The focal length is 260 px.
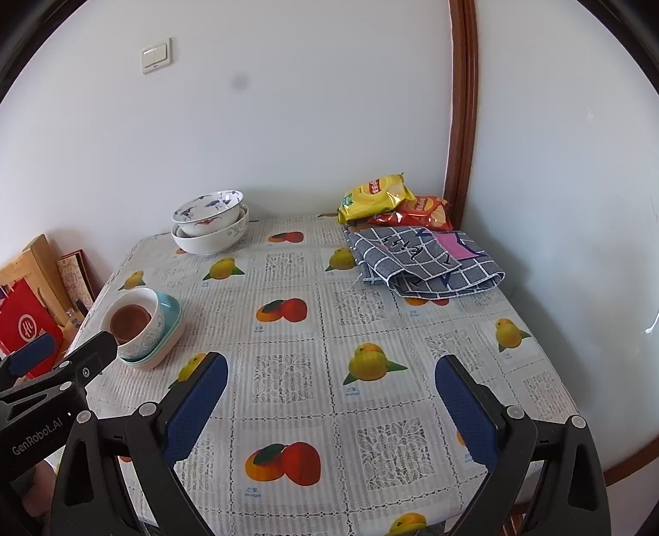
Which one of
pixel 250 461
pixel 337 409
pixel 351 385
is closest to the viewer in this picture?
pixel 250 461

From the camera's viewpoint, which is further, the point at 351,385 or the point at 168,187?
the point at 168,187

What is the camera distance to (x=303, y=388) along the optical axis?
301 millimetres

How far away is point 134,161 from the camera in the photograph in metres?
0.538

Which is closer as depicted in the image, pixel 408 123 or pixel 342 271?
pixel 342 271

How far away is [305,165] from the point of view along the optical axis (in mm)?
648

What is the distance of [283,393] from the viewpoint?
0.293 metres

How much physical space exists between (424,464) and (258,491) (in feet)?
0.604

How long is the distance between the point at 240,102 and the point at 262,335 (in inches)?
21.70

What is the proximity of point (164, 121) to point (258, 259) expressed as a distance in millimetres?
474

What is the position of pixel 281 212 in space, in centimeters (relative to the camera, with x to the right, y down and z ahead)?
(-13.3, -15.5, 70.8)

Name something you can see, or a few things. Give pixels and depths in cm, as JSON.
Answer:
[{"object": "blue-patterned bowl", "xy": [209, 207], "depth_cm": 62.3}]

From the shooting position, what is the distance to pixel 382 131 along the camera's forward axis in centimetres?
62.2

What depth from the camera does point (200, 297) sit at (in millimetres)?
444

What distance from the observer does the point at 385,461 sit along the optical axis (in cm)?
22.0

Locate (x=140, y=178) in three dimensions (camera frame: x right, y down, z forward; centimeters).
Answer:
(-54.3, -26.7, 57.1)

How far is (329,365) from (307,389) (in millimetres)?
46

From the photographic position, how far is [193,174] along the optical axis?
1.985 feet
